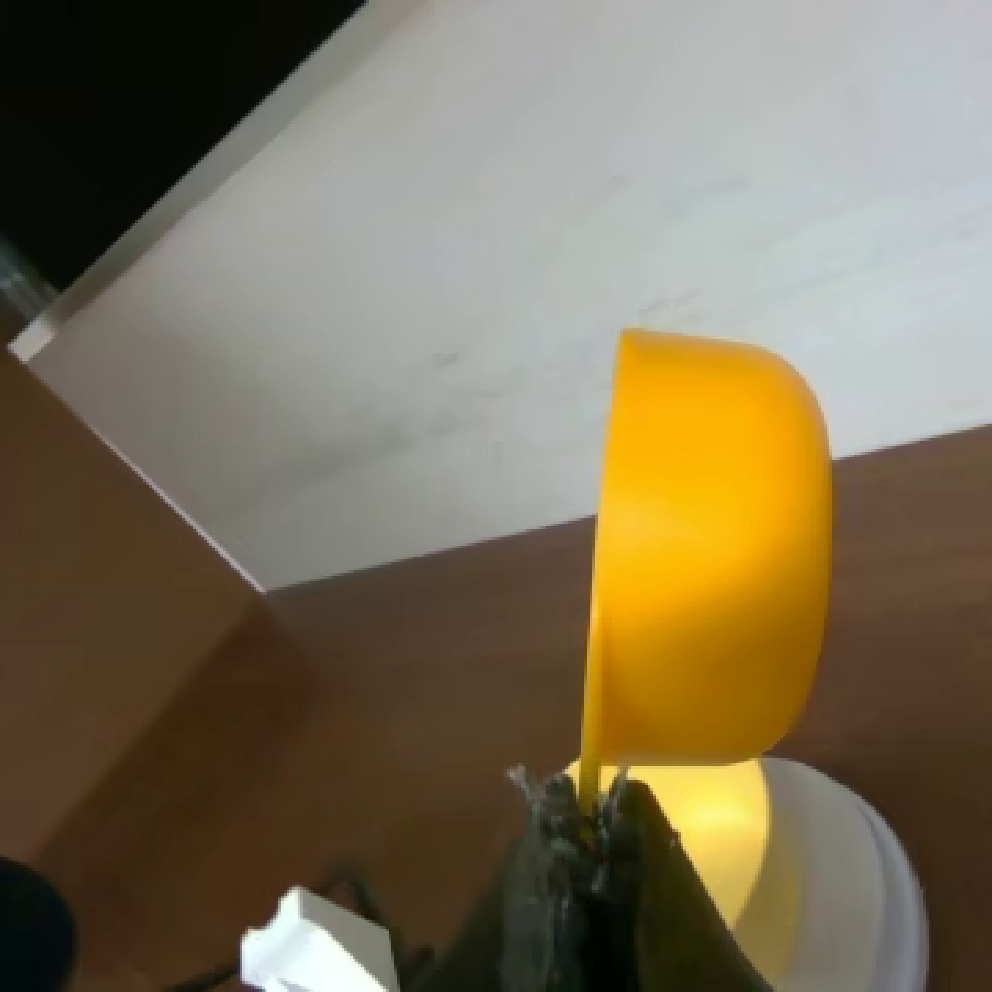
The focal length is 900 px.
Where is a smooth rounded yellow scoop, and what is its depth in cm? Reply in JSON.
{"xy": [712, 546], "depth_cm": 10.3}
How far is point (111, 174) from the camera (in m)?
0.825
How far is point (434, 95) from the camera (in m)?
0.544
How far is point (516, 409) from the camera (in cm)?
69.4
